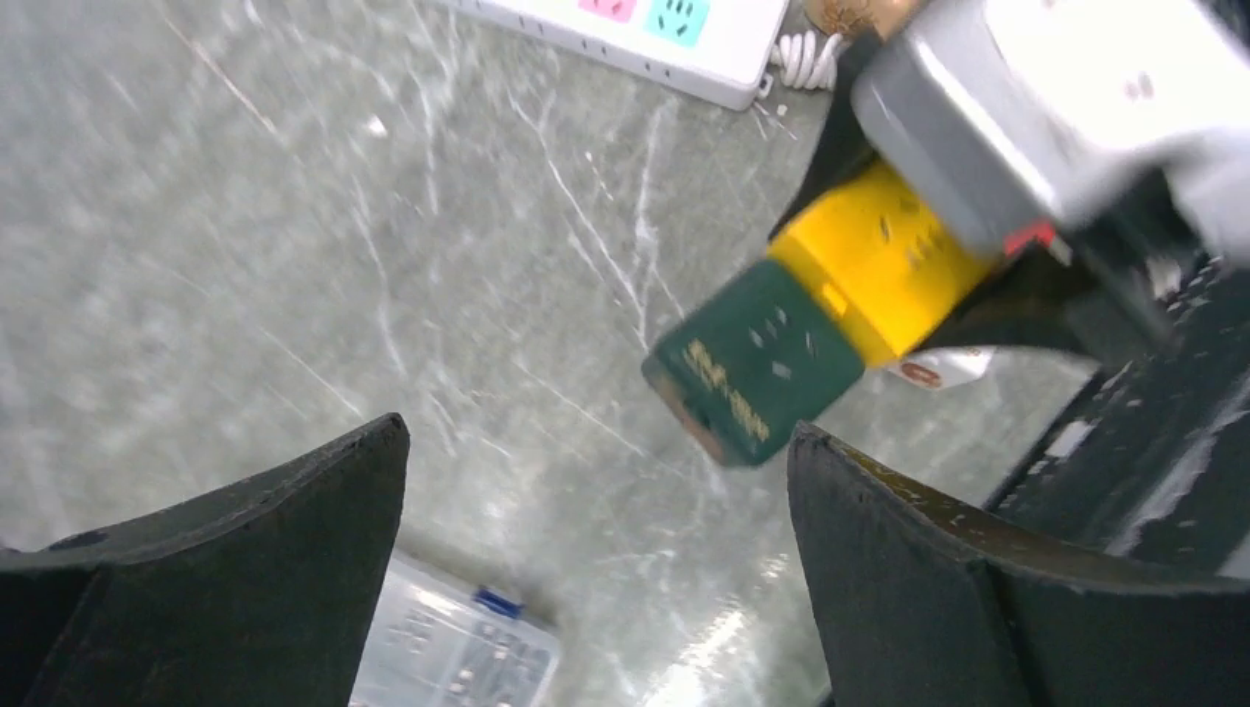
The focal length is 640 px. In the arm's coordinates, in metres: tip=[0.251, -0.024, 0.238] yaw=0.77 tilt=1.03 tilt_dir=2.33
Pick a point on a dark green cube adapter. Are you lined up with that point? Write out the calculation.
Dark green cube adapter: at (756, 361)
Spot straight below the gripper: (606, 443)
Gap right in the image ≈ 0.053 m
Gap up in the image ≈ 0.027 m
Image right, in the arm's axes = (cos(yaw), sin(yaw)) = (cos(0.77), sin(0.77)) = (0.718, 0.696)
Image up, in the arm's axes = (-sin(yaw), cos(yaw)) = (-0.696, 0.718)
Move = gap right × image right + gap up × image up = 0.053 × (0.718, 0.696) + 0.027 × (-0.696, 0.718) = (0.019, 0.056) m
New position = tip + move = (0.251, -0.024) + (0.019, 0.056) = (0.270, 0.032) m
Length of the move = √(0.019² + 0.056²) = 0.059 m
Lined up (within 0.02 m)? 0.059 ≥ 0.02, so no
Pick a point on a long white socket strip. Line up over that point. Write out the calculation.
Long white socket strip: at (692, 44)
Spot straight below the gripper: (606, 443)
Gap right in the image ≈ 0.049 m
Gap up in the image ≈ 0.237 m
Image right, in the arm's axes = (cos(yaw), sin(yaw)) = (cos(0.77), sin(0.77)) = (0.718, 0.696)
Image up, in the arm's axes = (-sin(yaw), cos(yaw)) = (-0.696, 0.718)
Move = gap right × image right + gap up × image up = 0.049 × (0.718, 0.696) + 0.237 × (-0.696, 0.718) = (-0.130, 0.204) m
New position = tip + move = (0.251, -0.024) + (-0.130, 0.204) = (0.121, 0.180) m
Length of the move = √((-0.130)² + 0.204²) = 0.242 m
Lined up to begin with (within 0.02 m)? 0.242 ≥ 0.02, so no
